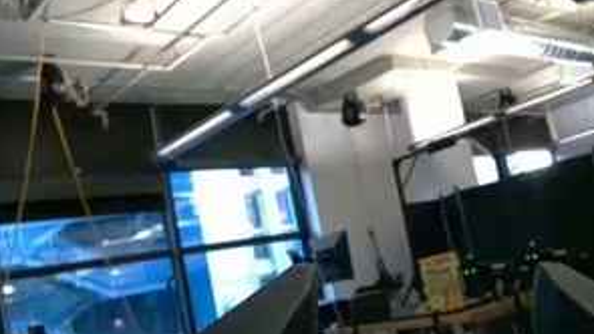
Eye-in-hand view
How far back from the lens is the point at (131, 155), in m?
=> 5.008
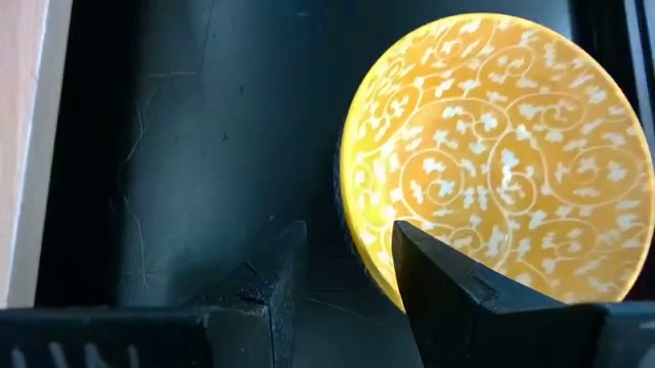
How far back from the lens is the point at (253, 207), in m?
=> 0.149
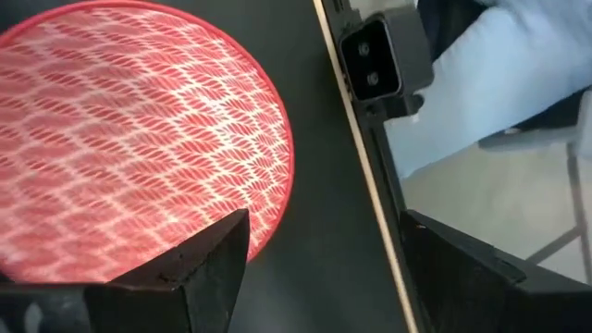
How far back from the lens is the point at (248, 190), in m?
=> 0.163
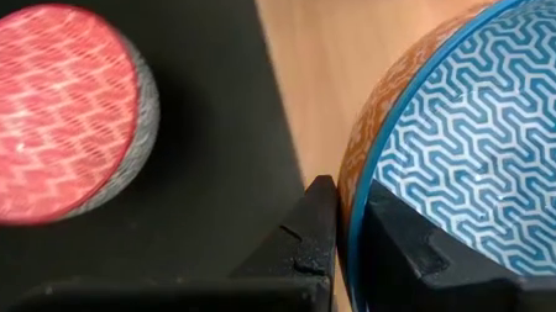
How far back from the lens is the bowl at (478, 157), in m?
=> 0.126
